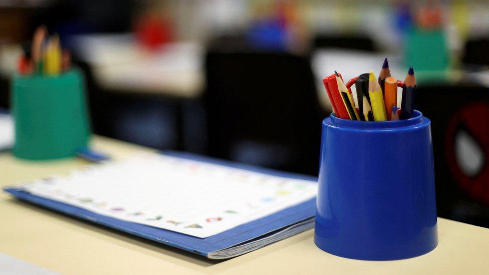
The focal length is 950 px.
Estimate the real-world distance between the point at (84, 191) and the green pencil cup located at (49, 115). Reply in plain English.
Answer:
Just about 188 mm.
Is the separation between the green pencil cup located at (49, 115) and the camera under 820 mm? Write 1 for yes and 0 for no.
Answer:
0
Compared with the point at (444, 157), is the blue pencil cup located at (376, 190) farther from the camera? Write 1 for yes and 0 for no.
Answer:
0
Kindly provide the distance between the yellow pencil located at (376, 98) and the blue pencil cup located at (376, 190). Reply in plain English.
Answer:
Somewhere around 67 mm.
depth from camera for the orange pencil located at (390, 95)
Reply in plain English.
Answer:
Its depth is about 703 mm.
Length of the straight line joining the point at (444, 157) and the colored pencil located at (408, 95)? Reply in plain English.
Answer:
Somewhere around 359 mm.
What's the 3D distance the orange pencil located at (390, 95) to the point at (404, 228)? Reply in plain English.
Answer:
I get 99 mm.
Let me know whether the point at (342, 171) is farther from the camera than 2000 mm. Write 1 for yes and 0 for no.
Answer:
0
